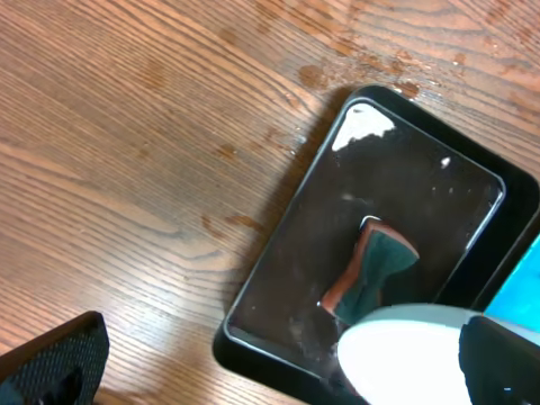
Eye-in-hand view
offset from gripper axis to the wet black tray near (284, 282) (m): left 0.001, then down 0.145
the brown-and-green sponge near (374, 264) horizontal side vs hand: right
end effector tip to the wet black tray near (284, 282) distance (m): 0.250
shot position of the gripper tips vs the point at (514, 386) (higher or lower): higher
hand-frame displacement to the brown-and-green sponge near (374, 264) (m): right 0.081, then down 0.124, then forward 0.202
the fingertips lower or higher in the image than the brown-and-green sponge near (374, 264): lower
